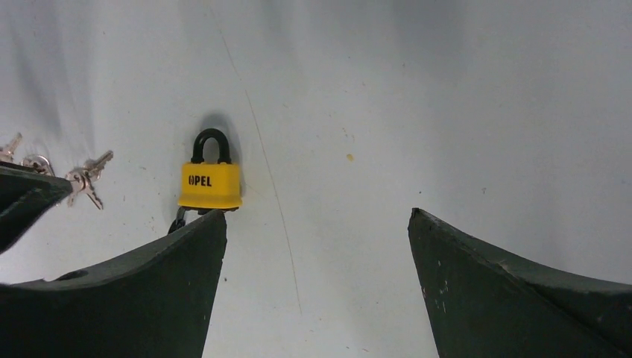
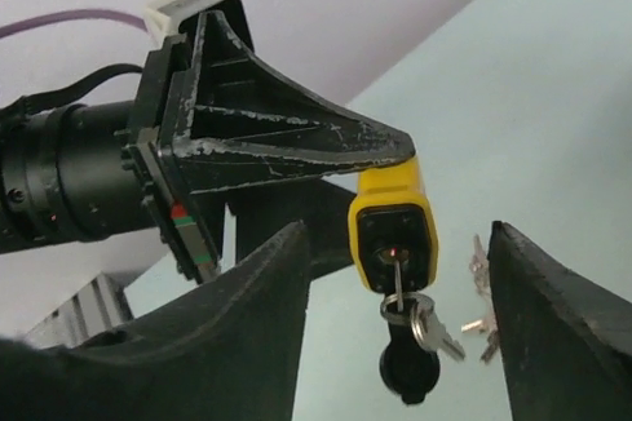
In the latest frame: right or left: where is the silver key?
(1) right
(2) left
1

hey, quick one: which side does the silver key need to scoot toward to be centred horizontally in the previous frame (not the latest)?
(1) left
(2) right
2

